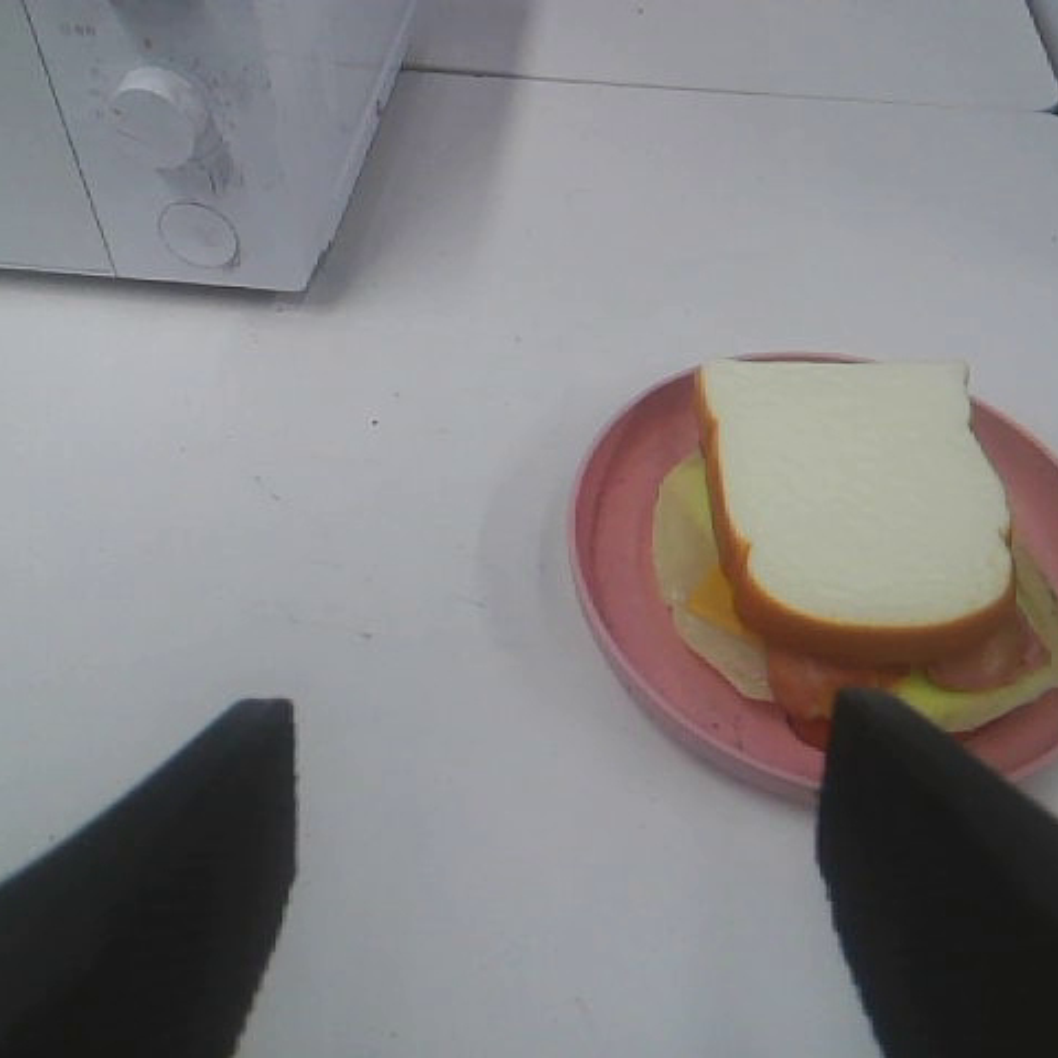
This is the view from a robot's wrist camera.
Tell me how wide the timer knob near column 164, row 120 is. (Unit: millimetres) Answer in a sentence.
Width-wise, the timer knob near column 164, row 120 comes in at 37 millimetres.
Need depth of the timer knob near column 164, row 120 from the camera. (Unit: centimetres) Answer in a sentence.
From where the picture was taken, the timer knob near column 164, row 120 is about 44.0 centimetres away.
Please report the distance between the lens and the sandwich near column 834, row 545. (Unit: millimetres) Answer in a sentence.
The sandwich near column 834, row 545 has a depth from the camera of 386 millimetres.
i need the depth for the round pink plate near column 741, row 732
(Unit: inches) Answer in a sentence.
Along the camera's viewing axis, the round pink plate near column 741, row 732 is 15.4 inches out.
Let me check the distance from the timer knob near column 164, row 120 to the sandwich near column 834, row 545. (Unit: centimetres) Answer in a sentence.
The real-world distance between the timer knob near column 164, row 120 and the sandwich near column 834, row 545 is approximately 30.7 centimetres.
